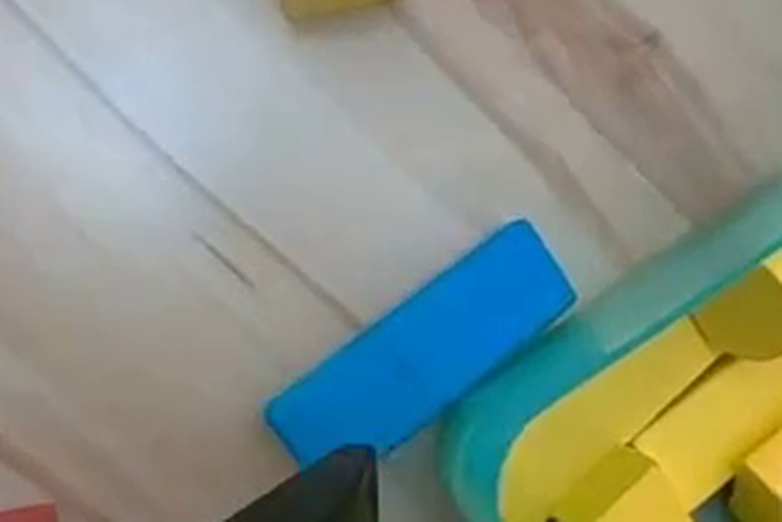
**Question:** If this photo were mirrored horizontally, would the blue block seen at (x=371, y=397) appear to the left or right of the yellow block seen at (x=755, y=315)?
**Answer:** right

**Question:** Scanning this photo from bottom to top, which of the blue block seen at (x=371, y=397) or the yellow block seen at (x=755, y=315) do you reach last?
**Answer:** the yellow block

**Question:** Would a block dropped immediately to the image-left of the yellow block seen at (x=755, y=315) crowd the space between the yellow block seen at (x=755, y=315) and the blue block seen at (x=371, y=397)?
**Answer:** yes

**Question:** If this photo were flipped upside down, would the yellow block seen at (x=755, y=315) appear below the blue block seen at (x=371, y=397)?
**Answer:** yes

